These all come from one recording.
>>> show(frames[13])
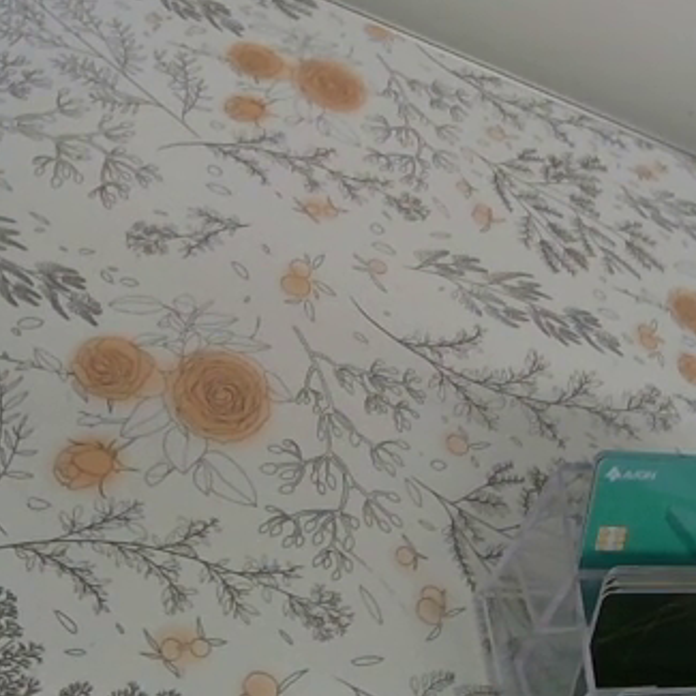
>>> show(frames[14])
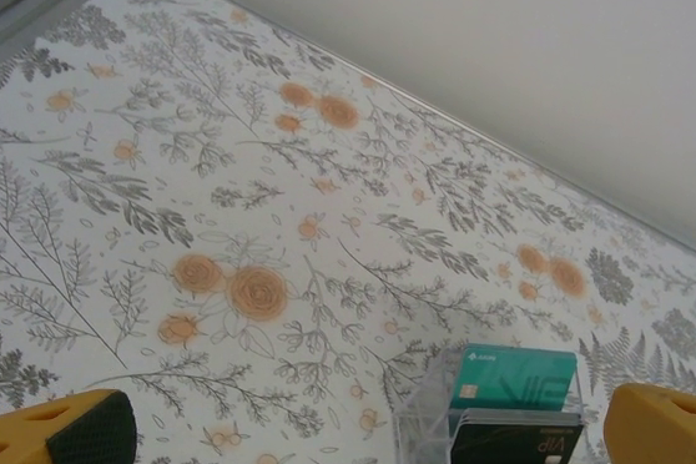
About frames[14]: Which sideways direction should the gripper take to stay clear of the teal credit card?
Left

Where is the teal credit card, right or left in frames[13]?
Right

